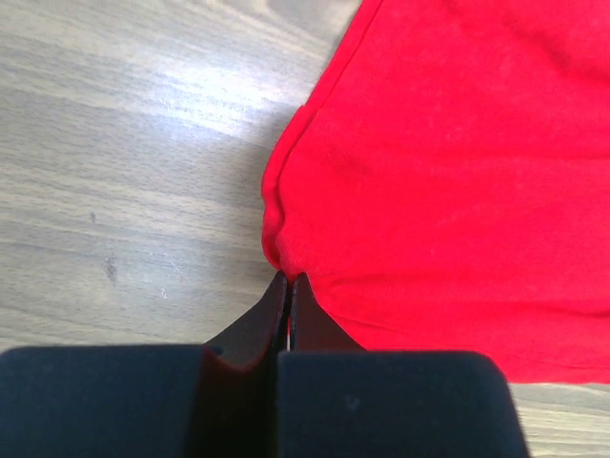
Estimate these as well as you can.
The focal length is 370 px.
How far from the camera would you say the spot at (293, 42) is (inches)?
About 6.3 inches
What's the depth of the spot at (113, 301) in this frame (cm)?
About 17.7 centimetres
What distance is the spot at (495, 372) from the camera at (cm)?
About 3.3 centimetres
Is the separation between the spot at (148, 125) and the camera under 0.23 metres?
Yes
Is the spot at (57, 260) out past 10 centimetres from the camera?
Yes
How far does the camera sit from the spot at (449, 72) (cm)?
About 17.5 centimetres
